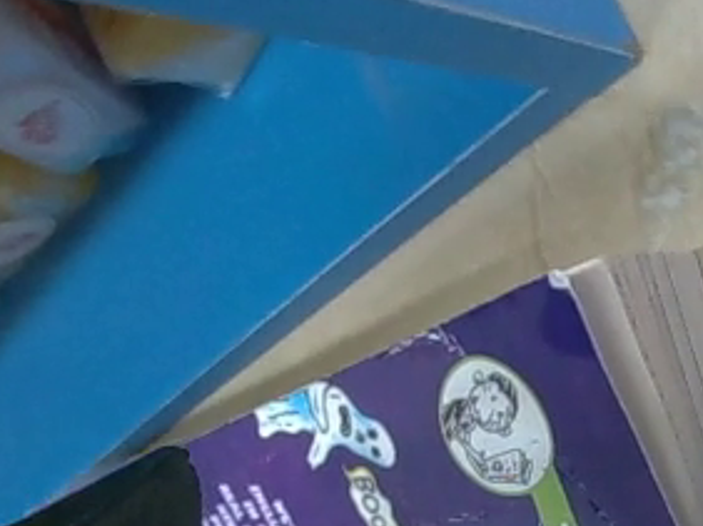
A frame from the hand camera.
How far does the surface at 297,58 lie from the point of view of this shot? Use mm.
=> 208 millimetres
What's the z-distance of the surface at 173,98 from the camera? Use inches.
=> 9.5 inches
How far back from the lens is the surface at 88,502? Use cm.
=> 12.0 centimetres
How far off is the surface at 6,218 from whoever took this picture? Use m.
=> 0.269 metres
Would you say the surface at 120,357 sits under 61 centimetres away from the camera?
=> yep
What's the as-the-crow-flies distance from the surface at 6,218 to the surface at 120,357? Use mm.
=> 46 millimetres
